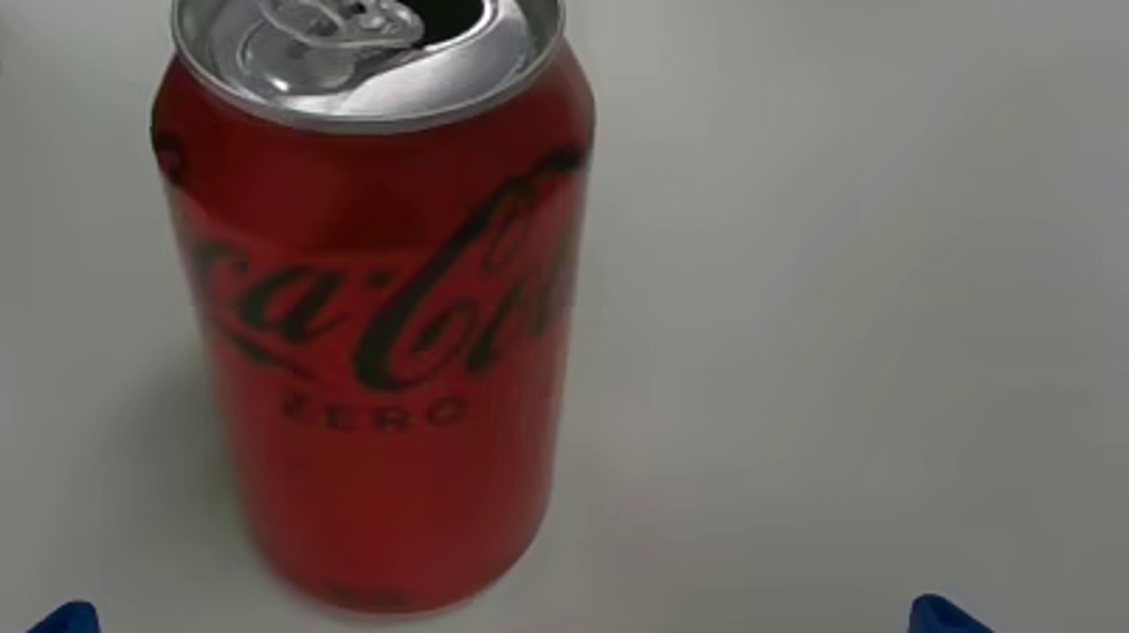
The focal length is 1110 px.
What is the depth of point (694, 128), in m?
0.35
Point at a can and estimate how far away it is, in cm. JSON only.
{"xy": [375, 189], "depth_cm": 14.4}
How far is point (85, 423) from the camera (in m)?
0.26
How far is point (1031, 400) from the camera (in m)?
0.28
